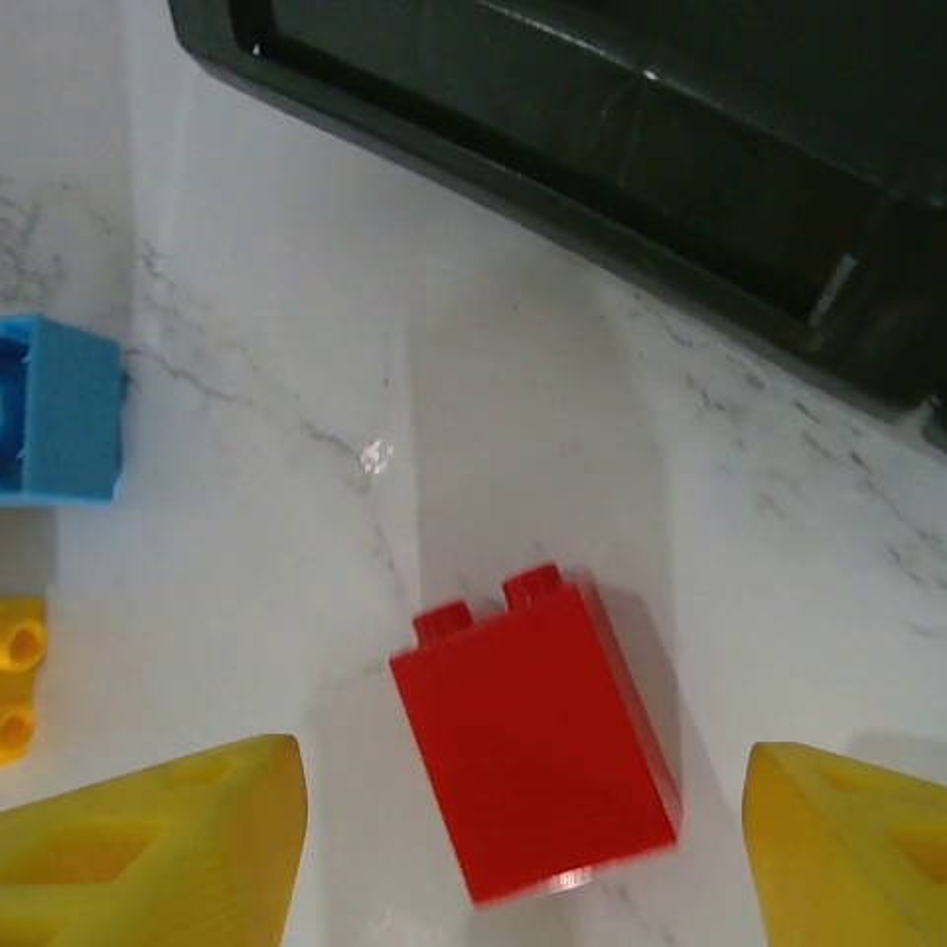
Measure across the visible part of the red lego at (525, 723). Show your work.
True size ~ 3.8 cm
Opposite edges: (484, 621), (588, 877)
Apparent size = sqrt((588 - 484)**2 + (877 - 621)**2) = 276 px
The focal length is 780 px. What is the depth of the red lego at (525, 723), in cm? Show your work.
Depth = focal length * true size / apparent size = 780 * 3.8 / 276 = 10.7 cm
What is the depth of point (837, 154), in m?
0.078
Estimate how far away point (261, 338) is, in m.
0.146
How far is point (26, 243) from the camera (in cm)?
16.3
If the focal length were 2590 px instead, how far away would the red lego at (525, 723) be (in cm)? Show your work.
Depth = focal length * true size / apparent size = 2590 * 3.8 / 276 = 35.7 cm
